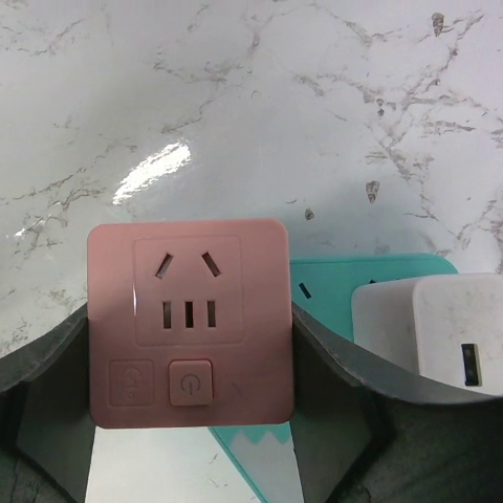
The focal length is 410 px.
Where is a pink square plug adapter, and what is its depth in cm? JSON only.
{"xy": [190, 298], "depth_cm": 11.5}
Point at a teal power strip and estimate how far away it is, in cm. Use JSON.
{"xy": [324, 283], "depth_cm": 17.9}
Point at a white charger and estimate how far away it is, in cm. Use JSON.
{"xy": [450, 329], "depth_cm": 12.3}
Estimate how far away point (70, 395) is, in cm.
10.1
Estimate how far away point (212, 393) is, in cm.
11.3
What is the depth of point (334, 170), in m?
0.205
